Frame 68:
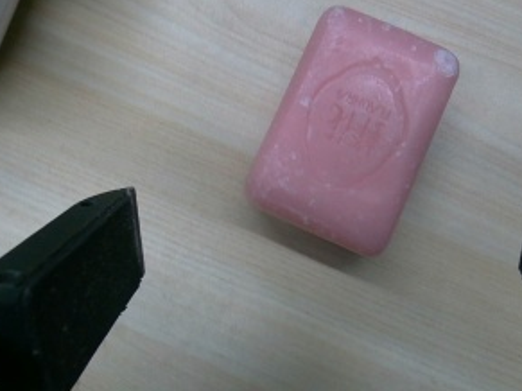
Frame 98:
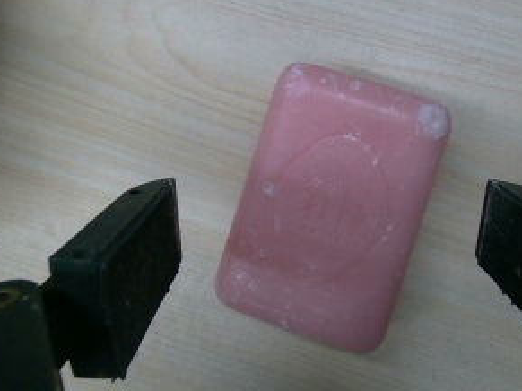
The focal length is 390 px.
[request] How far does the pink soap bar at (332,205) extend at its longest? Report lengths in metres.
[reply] About 0.075 metres
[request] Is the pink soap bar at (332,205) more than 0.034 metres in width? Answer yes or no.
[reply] Yes
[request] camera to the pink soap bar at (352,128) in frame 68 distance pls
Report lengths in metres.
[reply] About 0.129 metres
